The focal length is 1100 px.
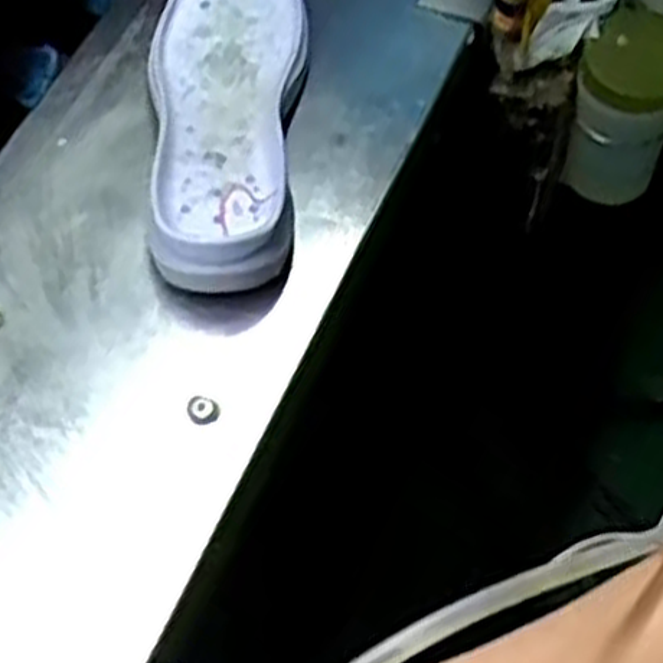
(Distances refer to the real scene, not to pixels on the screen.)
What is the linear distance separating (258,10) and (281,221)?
165 millimetres

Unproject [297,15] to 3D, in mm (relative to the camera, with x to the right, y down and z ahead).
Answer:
(-22, -206, 711)

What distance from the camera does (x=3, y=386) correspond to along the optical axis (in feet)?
1.954

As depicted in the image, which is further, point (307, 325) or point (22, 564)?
point (307, 325)

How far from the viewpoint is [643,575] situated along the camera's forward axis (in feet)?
1.139

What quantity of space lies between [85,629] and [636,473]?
3.025ft

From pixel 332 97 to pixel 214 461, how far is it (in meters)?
0.262

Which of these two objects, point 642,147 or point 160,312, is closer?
point 160,312

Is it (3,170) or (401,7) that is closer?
(3,170)

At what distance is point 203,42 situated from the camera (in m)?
0.697

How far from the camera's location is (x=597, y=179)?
0.858 m

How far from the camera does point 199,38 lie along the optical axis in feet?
2.293

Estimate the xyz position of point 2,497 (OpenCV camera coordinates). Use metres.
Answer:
(-0.168, 0.085, 0.562)

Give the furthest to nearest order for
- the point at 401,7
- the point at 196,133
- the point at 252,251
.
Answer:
the point at 401,7
the point at 196,133
the point at 252,251

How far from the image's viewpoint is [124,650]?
0.527 meters

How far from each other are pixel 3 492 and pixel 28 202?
18.3cm

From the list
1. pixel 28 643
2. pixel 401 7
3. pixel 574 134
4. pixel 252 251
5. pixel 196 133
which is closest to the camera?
pixel 28 643

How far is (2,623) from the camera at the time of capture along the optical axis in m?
0.532

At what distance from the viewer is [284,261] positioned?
0.623m

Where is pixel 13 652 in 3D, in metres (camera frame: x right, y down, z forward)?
(-0.151, 0.152, 0.527)

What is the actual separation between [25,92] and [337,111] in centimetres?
23.2

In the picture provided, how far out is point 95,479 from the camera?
568 millimetres

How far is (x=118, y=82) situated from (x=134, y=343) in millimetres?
188
